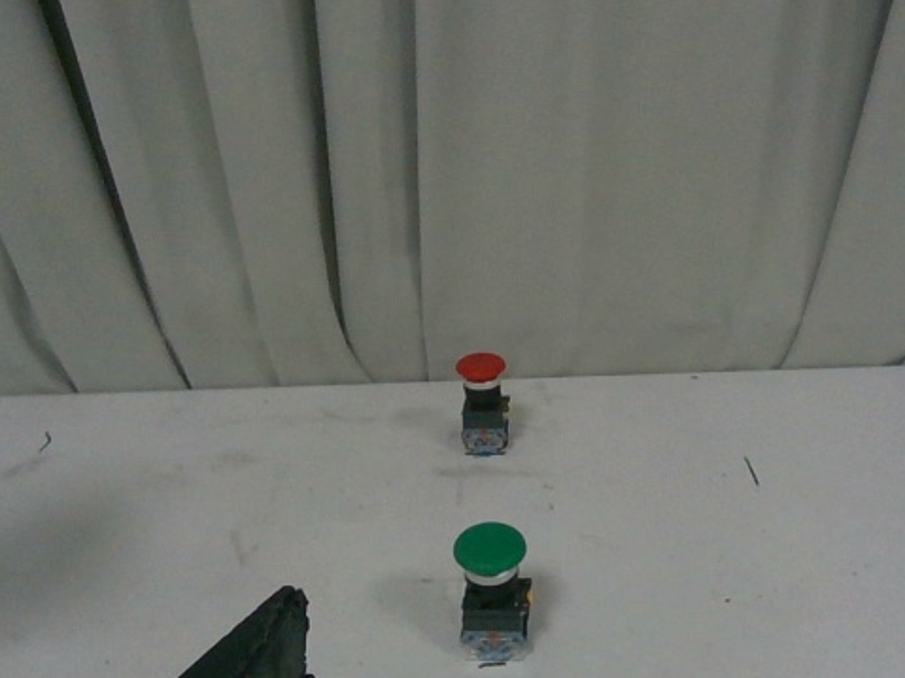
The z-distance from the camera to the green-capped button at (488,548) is 393 millimeters.
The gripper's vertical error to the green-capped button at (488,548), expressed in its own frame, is 185 millimeters down.
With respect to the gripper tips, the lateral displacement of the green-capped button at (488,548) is 28 millimeters to the left.
